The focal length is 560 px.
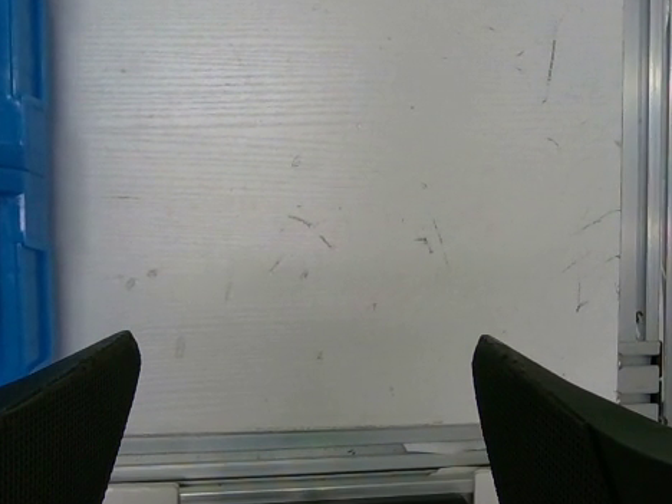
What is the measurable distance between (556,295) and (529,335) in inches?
1.37

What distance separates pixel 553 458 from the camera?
0.095 m

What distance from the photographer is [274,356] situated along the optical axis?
0.375m

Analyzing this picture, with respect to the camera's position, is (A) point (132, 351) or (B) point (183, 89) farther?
(B) point (183, 89)

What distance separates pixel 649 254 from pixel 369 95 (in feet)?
0.816

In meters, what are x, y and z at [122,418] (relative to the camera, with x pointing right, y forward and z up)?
(-0.053, 0.137, -0.042)

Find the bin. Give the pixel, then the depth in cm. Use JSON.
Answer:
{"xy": [23, 276], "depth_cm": 30.7}

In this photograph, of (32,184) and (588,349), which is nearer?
(32,184)

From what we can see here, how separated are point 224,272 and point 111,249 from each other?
0.074 metres

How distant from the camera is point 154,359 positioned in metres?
0.365

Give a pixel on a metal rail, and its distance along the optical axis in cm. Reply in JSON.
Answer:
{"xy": [644, 147], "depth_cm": 43.5}

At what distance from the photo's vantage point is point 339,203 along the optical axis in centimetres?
38.2

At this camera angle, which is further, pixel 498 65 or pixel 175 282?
pixel 498 65

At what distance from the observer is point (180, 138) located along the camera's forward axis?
369 millimetres

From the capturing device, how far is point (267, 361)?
37.4 cm

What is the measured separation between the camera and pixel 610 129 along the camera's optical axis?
16.01 inches

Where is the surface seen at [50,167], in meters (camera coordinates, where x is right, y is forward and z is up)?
(-0.182, 0.358, 0.054)

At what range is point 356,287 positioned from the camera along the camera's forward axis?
0.382m

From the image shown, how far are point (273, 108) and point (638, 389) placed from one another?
0.344 metres
